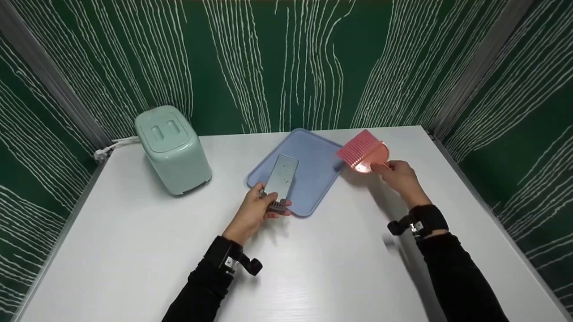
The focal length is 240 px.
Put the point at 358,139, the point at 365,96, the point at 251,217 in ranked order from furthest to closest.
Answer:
the point at 365,96 > the point at 358,139 > the point at 251,217

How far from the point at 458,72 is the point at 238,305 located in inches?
34.96

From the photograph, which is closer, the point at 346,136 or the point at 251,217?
the point at 251,217

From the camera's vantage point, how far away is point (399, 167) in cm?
58.0

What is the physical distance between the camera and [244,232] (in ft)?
1.631

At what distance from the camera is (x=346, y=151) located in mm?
679

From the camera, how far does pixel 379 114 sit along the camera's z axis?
83.3 centimetres

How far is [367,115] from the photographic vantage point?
829 millimetres

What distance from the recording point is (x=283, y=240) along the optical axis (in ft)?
1.927

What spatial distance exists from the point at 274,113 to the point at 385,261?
530 millimetres

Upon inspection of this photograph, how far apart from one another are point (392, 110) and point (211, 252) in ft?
2.409

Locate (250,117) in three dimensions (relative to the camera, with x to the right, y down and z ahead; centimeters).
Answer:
(-8.6, -15.3, 79.6)

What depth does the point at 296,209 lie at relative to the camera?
2.089 ft

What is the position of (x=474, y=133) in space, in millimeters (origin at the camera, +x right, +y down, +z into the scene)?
(627, -91, 743)

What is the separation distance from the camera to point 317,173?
0.718 meters

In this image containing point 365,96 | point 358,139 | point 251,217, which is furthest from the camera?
point 365,96

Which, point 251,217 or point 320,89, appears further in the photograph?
point 320,89

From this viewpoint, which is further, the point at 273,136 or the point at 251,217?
the point at 273,136

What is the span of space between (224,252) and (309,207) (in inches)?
10.58

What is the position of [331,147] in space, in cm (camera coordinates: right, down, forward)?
(18.8, -5.1, 78.8)

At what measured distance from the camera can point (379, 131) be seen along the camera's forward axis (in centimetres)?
84.4

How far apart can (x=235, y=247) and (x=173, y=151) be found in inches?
11.15

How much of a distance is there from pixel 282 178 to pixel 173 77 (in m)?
0.419
